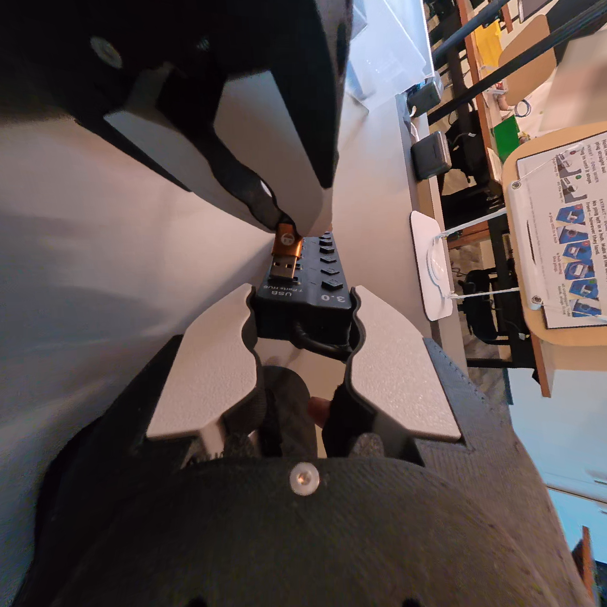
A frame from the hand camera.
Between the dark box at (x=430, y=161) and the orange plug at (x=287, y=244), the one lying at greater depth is the dark box.
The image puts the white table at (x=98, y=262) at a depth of 16 centimetres.
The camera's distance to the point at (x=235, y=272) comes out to 22 centimetres.
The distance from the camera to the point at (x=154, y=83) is 8 centimetres.
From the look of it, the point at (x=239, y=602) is 4 centimetres from the camera.
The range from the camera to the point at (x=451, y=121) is 218 centimetres.
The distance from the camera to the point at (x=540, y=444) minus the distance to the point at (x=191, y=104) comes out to 354 centimetres.
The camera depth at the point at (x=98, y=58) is 6 centimetres.
